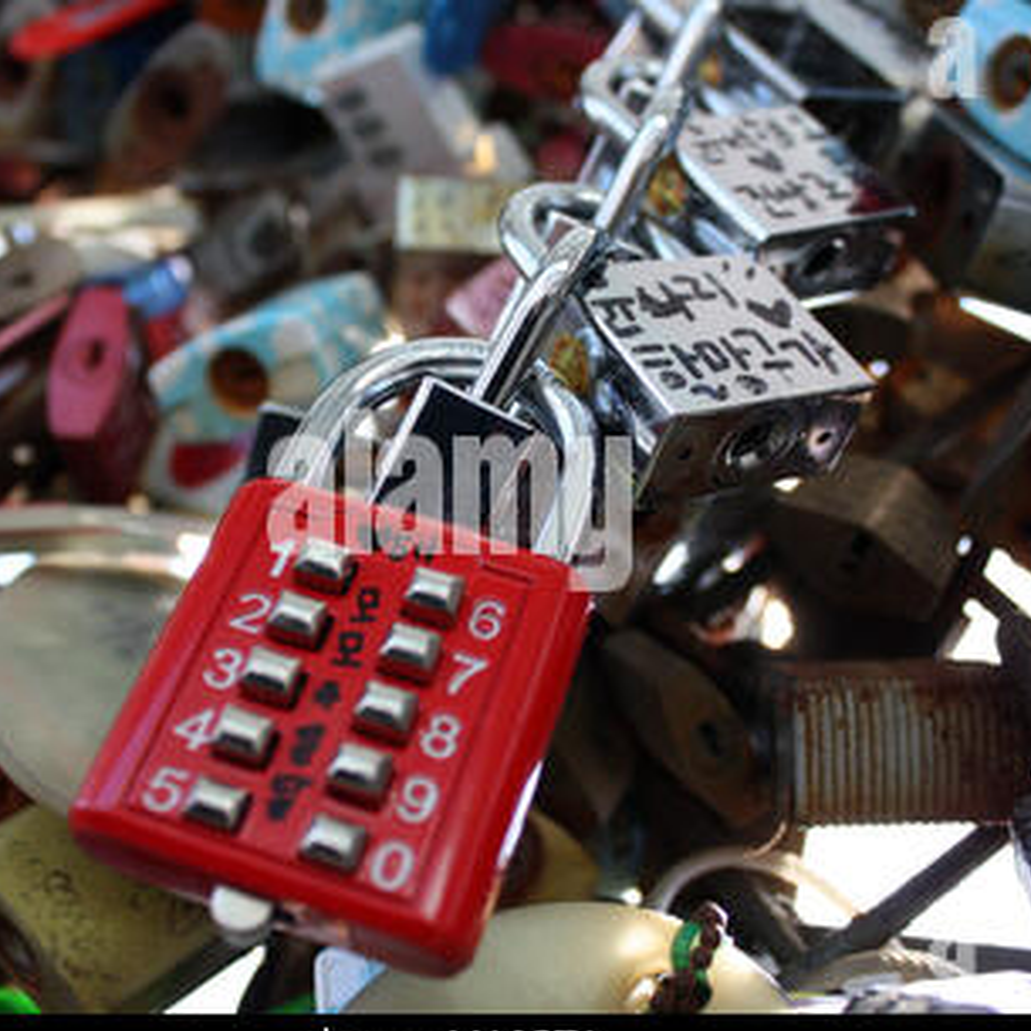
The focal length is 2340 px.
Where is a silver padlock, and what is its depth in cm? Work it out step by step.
Location: (758, 187)
Opposite edges: (583, 92), (890, 258)
Apparent size = √((890 − 583)² + (258 − 92)²) = 349 px
Physical size ≈ 5.0 cm
Depth = focal length × physical size ÷ apparent size = 2340 × 5.0 ÷ 349 = 33.5 cm
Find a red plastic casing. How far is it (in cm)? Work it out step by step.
Location: (471, 779)
Opposite edges: (106, 860), (586, 596)
Apparent size = √((586 − 106)² + (860 − 596)²) = 548 px
Physical size ≈ 6.0 cm
Depth = focal length × physical size ÷ apparent size = 2340 × 6.0 ÷ 548 = 25.6 cm
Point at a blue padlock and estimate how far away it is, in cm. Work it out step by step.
Location: (268, 356)
Opposite edges: (160, 410), (380, 299)
Apparent size = √((380 − 160)² + (410 − 299)²) = 246 px
Physical size ≈ 4.0 cm
Depth = focal length × physical size ÷ apparent size = 2340 × 4.0 ÷ 246 = 38.0 cm
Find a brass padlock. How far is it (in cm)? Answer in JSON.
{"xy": [79, 921], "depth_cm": 28.5}
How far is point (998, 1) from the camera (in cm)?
35.3
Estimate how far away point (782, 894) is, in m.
0.320
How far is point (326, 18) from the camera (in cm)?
41.9
